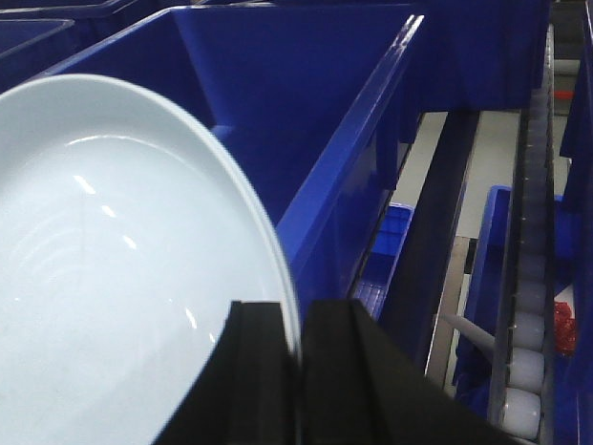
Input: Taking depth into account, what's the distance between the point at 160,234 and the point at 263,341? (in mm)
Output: 78 millimeters
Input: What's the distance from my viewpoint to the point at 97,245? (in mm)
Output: 169 millimeters
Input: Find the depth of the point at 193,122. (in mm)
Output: 131 millimeters
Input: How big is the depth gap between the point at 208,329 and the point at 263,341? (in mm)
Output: 54 millimeters
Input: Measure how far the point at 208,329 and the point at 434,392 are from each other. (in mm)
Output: 89 millimeters
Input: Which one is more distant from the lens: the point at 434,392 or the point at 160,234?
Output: the point at 160,234
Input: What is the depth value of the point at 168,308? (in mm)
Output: 158 millimeters
